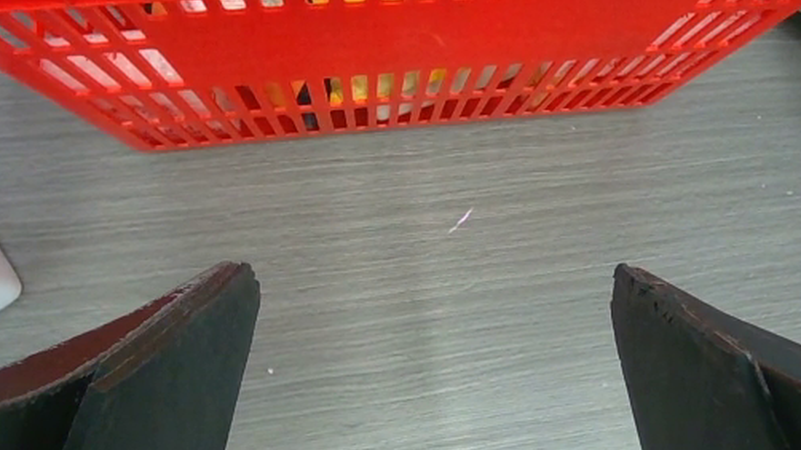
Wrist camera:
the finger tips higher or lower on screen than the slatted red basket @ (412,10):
lower
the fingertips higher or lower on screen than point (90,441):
higher
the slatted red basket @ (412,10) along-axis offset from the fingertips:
16 centimetres
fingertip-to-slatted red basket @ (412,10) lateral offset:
left 1 centimetre
